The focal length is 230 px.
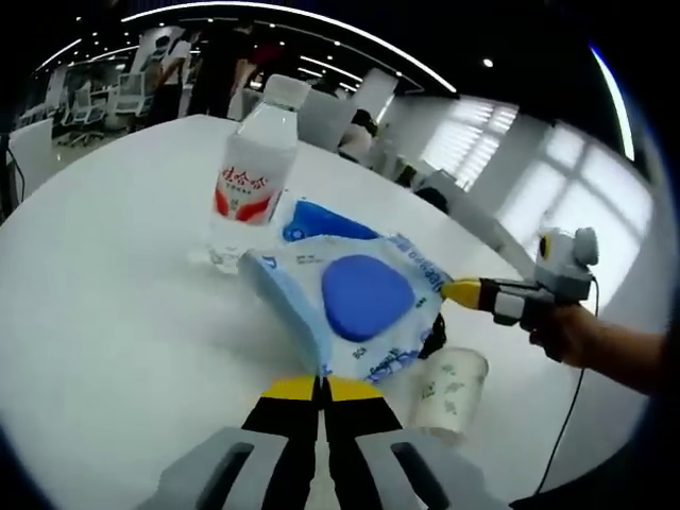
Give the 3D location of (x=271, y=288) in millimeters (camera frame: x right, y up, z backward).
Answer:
(-37, -12, -132)

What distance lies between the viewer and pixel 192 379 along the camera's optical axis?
0.12 metres

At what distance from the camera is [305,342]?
0.12 meters

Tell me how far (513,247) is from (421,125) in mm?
3552

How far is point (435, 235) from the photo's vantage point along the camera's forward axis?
526 millimetres

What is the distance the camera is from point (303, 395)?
0.08 m

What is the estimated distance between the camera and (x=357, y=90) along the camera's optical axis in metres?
4.45

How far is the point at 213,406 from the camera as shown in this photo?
4.68 inches

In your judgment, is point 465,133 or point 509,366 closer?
point 509,366

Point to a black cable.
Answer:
(432, 338)

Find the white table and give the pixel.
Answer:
(96, 319)

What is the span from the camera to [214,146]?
414 mm

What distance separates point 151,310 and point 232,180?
0.13 metres

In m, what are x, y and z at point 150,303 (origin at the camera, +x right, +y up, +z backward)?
(-0.158, -0.031, -0.146)

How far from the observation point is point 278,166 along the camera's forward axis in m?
0.16

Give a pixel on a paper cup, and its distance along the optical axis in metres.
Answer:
(452, 391), 0.147 metres

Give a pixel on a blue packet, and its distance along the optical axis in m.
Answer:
[319,220], 0.296 m

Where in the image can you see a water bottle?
(250, 181)

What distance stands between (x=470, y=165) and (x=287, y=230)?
3.54 m

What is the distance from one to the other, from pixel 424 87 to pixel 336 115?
5.29 metres

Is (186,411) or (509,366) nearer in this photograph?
(186,411)

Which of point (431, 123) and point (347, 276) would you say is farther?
point (431, 123)
